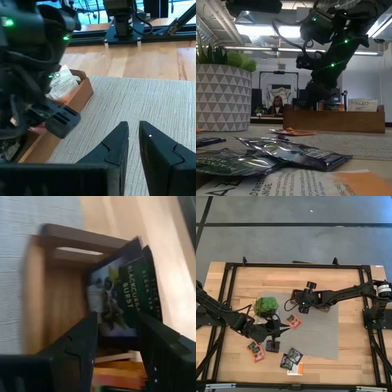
> Would the gripper have to move left or right to meet the box at (x=64, y=84)?
Options: left | right
left
> Distance from the jaw tips to the box at (x=64, y=84) along the approach axis?
Options: 15.7cm | 26.1cm
26.1cm
